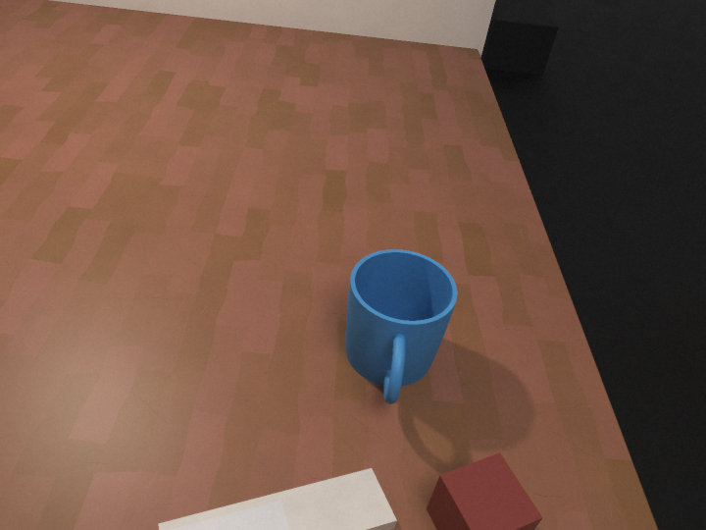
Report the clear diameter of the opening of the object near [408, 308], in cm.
8.2 centimetres.
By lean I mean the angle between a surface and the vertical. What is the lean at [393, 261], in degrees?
1 deg.
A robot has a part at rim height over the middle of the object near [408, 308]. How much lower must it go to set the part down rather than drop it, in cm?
8.4 centimetres.
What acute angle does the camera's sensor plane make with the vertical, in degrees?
41 deg.
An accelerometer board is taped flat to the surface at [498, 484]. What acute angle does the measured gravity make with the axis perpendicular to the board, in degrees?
0 deg.
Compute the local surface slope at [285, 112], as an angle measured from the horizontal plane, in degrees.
0 deg.
